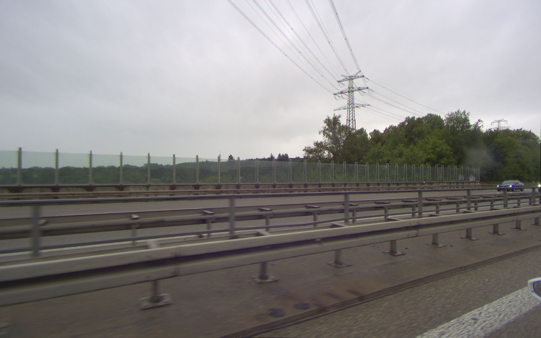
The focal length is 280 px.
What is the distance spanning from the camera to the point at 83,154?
20.5 m

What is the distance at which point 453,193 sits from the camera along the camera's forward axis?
10.9 m

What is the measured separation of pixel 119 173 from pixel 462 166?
5264 centimetres

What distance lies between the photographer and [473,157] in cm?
5209

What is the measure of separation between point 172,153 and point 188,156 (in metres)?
1.37

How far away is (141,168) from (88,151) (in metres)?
3.73

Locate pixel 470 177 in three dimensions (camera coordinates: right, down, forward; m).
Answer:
(35.84, 1.17, 50.08)

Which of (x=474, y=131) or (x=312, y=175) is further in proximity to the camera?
(x=474, y=131)

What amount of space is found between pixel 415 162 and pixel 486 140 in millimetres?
26857

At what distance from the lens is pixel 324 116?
6570cm

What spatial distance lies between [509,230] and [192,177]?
21.9 meters

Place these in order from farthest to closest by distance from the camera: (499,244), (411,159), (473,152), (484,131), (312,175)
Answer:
1. (484,131)
2. (473,152)
3. (411,159)
4. (312,175)
5. (499,244)

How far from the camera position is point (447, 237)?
19.9 ft

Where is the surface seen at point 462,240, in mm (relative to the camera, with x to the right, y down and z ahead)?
(4029, 1422, 5896)

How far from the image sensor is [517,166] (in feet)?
239

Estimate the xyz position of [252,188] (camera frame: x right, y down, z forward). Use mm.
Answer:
(-1891, 1526, 26032)

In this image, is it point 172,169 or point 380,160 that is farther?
point 380,160

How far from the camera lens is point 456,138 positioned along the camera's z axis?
52629mm

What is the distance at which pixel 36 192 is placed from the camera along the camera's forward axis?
59.4ft

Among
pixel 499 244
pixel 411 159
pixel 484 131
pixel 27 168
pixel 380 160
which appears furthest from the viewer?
pixel 484 131

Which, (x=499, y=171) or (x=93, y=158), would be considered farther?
(x=499, y=171)

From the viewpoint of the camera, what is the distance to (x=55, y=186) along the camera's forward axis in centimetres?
1953

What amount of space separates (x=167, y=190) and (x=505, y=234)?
21.0 meters
